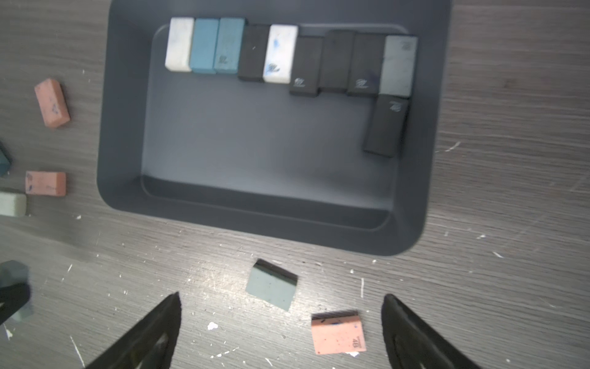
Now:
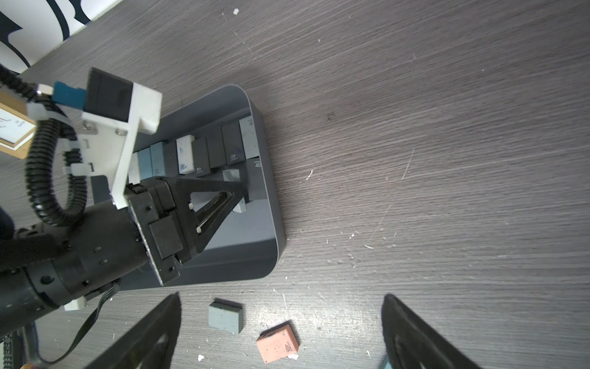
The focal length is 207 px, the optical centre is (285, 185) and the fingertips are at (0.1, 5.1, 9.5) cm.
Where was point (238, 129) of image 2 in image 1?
[380, 48]
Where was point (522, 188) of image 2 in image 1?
out of view
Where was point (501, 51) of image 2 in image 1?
out of view
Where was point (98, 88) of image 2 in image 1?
out of view
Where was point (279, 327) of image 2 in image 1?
[345, 315]
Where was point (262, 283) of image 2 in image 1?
[337, 259]
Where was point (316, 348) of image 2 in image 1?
[385, 349]
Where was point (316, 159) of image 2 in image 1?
[469, 130]
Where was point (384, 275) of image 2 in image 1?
[504, 291]
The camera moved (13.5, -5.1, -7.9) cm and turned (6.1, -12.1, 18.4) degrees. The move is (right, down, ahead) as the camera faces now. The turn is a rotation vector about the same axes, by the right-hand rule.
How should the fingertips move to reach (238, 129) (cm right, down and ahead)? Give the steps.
Same point in image 1: (380, 48)
Lens distortion: small
With the camera's turn undone = (380, 48) rotated by (-6.1, 12.1, -18.4) degrees = (380, 36)
Parallax in x = 380 - 238 = 142 px
Pixels from centre = 380 - 285 = 95 px
Depth = (focal length × move right - pixels from centre × move ahead) / parallax = (207 × 13.5 - 95 × (-7.9)) / 142 = (2794.5 - (-750.5)) / 142 = 3545 / 142 = 25.0 cm
Right of the camera ≈ -5.7 cm
Down from the camera ≈ -6.3 cm
Offset = (right, down, depth) - fingertips = (-5.7, -6.3, 25.0) - (0.1, 5.1, 9.5) = (-5.8, -11.4, 15.5) cm
Between the fingers? no
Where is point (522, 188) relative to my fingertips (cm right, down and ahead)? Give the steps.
Same point in image 1: out of view, so can't triangulate
Depth by eye ≈ 16.2 cm
Right of the camera = (x - centre x) × depth / focal length = (522 - 285) × 16.2 / 207 = 18.5 cm
Down from the camera = (y - centre y) × depth / focal length = (188 - 185) × 16.2 / 207 = 0.2 cm
Offset = (right, down, depth) - fingertips = (18.5, 0.2, 16.2) - (0.1, 5.1, 9.5) = (18.4, -4.9, 6.7) cm
Between the fingers? no
